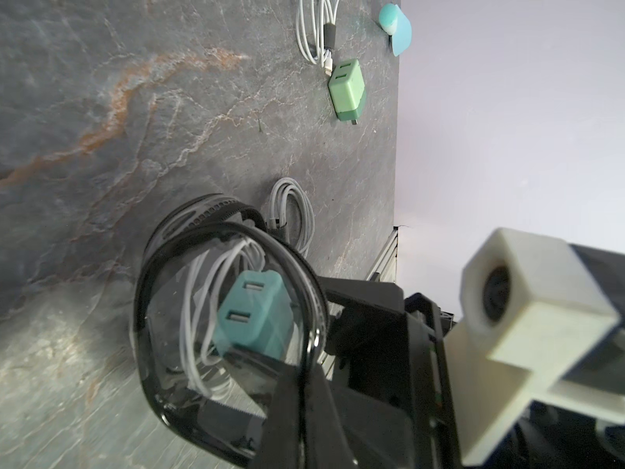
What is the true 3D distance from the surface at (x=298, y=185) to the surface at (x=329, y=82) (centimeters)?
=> 13
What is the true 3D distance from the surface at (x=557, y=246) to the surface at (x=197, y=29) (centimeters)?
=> 18
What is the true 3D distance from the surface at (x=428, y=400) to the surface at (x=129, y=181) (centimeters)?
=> 16
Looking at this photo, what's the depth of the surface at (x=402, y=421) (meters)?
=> 0.10
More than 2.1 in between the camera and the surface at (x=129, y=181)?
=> Yes.
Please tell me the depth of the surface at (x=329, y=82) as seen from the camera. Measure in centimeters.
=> 29
